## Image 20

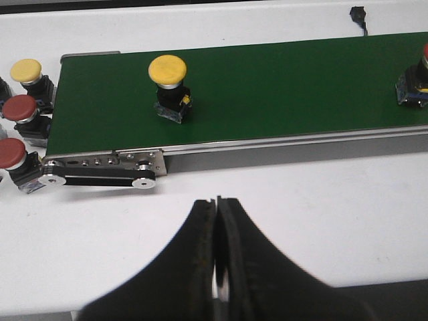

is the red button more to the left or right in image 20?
left
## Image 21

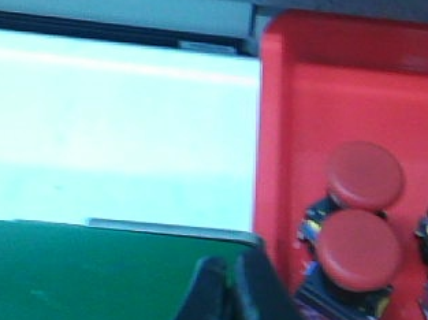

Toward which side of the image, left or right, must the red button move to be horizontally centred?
left
